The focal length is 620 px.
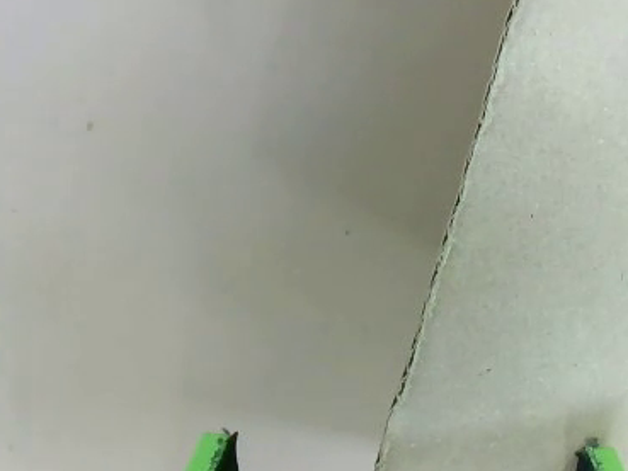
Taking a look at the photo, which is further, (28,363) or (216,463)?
(28,363)

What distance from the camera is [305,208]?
0.256 meters

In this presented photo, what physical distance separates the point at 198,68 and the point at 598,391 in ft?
0.630

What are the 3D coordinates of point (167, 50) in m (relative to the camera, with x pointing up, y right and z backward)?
(0.077, -0.061, -0.243)

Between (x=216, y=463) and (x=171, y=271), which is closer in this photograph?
(x=216, y=463)

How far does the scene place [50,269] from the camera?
0.891 feet

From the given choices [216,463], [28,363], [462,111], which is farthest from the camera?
[28,363]

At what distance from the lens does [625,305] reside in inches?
4.88

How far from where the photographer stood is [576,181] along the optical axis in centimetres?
11.4

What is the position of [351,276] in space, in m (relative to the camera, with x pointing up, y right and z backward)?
(-0.017, 0.016, -0.262)

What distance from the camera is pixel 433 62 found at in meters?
0.237

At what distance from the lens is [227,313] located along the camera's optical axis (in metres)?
0.271

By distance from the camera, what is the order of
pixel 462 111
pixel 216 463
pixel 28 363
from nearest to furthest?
1. pixel 216 463
2. pixel 462 111
3. pixel 28 363

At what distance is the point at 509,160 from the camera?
0.112m

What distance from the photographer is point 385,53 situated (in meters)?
0.238

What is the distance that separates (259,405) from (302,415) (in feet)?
0.068

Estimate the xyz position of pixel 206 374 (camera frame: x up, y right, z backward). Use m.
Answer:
(-0.064, -0.050, -0.279)

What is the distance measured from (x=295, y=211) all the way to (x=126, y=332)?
0.098 meters

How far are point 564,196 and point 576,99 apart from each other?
0.019 metres

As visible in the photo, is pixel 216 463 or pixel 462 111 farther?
pixel 462 111

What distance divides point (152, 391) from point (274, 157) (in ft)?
0.418

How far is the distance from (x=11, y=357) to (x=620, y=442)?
27.8cm

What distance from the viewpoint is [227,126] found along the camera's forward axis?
0.250 meters
